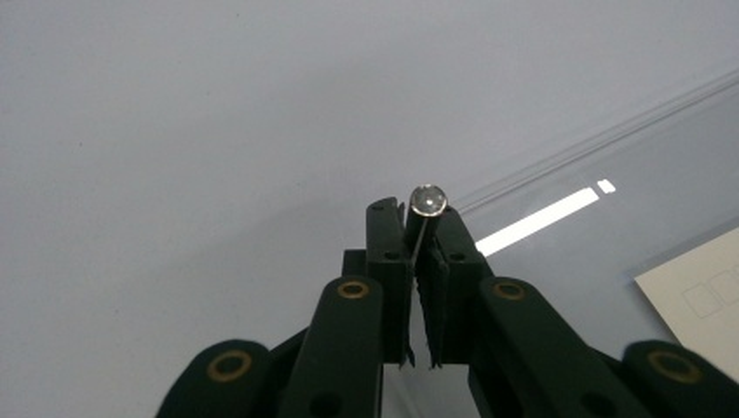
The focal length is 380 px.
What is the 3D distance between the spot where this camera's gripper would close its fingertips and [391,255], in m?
0.031

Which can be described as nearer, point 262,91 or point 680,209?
point 680,209

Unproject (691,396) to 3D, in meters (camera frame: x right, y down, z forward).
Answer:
(0.044, 0.026, 0.052)

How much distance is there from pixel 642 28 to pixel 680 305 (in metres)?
0.124

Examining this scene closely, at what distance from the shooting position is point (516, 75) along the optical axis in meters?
0.161

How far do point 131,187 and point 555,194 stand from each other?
161 mm

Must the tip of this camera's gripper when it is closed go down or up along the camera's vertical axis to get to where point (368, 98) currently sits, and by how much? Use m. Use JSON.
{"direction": "up", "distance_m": 0.054}

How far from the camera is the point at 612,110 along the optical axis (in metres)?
0.152

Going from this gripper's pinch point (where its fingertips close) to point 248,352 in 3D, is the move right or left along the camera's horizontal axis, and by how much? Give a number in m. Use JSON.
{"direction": "left", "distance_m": 0.029}

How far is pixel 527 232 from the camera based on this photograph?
13.3 centimetres

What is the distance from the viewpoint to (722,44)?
16.4 centimetres

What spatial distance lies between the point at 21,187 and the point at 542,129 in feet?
0.679

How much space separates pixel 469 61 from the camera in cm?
16.5

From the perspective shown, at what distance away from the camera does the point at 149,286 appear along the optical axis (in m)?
0.130

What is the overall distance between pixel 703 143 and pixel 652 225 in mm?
44

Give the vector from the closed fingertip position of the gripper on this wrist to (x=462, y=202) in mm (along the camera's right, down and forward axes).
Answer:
(24, -10, 25)

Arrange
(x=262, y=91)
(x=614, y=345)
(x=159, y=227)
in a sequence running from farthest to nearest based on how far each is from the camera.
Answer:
(x=262, y=91) → (x=159, y=227) → (x=614, y=345)

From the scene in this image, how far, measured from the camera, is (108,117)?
0.524 ft

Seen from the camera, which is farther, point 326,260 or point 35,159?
point 35,159

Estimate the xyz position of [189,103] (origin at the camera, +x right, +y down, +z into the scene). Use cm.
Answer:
(-7.8, -4.5, 16.1)

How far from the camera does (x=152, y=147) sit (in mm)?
153

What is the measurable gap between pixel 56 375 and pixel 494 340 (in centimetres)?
13.6

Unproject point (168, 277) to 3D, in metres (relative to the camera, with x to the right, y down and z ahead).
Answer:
(-0.070, 0.024, 0.131)

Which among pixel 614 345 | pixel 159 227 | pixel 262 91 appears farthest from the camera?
pixel 262 91

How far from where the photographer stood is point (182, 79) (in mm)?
167
